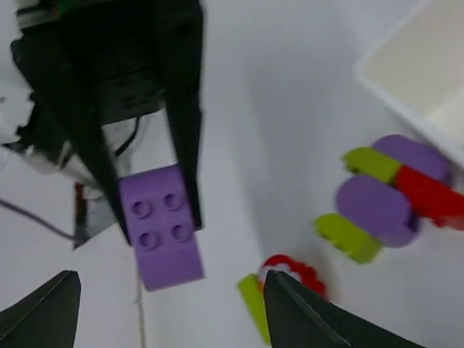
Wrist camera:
Would pushing the purple brick located at <408, 151> to the left, as seen from the camera, move it toward the purple lego located at <160, 222>?
(A) no (B) yes
B
Sorting detections by x ascending, would the purple brick located at <408, 151> come before or after an object sitting exactly at the image centre?
(A) before (B) after
B
Which vertical edge of the picture, right or left, is nearest to the purple lego located at <160, 222>?
(A) right (B) left
B
